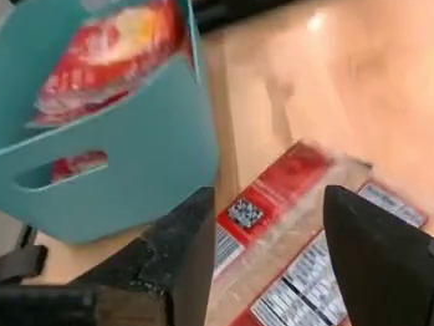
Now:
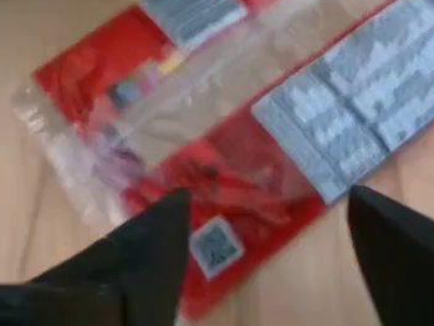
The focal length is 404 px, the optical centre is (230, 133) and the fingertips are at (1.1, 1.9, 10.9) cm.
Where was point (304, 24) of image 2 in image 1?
[275, 251]
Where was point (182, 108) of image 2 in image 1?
[214, 313]
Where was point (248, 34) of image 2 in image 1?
[245, 262]
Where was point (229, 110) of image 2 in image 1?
[239, 311]
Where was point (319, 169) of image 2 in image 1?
out of view
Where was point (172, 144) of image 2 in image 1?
out of view
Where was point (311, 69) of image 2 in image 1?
[281, 279]
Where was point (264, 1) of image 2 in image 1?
[253, 240]
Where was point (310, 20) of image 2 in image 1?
[278, 248]
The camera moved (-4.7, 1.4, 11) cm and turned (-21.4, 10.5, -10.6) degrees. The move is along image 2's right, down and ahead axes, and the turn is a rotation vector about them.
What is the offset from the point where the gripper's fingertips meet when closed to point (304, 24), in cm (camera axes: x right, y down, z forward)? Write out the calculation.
Match in image 1: (275, 251)
Lens distortion: small
Without the rotation = (275, 251) rotated by (21.4, -10.5, 10.6) degrees = (192, 96)
Shift in x = 192 - 304 = -112 px
Pixels from centre = 192 - 230 = -38 px
Depth = (focal length * move right - pixels from centre * move ahead) / shift = (404 * (-4.7) - (-38) * 11) / (-112) = (-1898.8 - (-418)) / (-112) = -1480.8 / (-112) = 13.2 cm
Right of the camera = (x - centre x) * depth / focal length = (304 - 230) * 13.2 / 404 = 2.4 cm
Down from the camera = (y - centre y) * depth / focal length = (24 - 133) * 13.2 / 404 = -3.6 cm
Offset = (right, down, depth) - fingertips = (2.4, -3.6, 13.2) - (1.1, 1.9, 10.9) = (1.3, -5.5, 2.3) cm
Would closing now pinch that exact spot? no
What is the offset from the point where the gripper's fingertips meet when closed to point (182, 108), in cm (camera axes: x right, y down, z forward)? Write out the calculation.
Match in image 1: (214, 313)
Lens distortion: small
Without the rotation = (214, 313) rotated by (21.4, -10.5, 10.6) degrees = (125, 142)
Shift in x = 125 - 182 = -57 px
Pixels from centre = 125 - 230 = -105 px
Depth = (focal length * move right - pixels from centre * move ahead) / shift = (404 * (-4.7) - (-105) * 11) / (-57) = (-1898.8 - (-1155)) / (-57) = -743.8 / (-57) = 13.0 cm
Right of the camera = (x - centre x) * depth / focal length = (182 - 230) * 13.0 / 404 = -1.5 cm
Down from the camera = (y - centre y) * depth / focal length = (108 - 133) * 13.0 / 404 = -0.8 cm
Offset = (right, down, depth) - fingertips = (-1.5, -0.8, 13.0) - (1.1, 1.9, 10.9) = (-2.6, -2.7, 2.1) cm
Would closing now pinch that exact spot? no
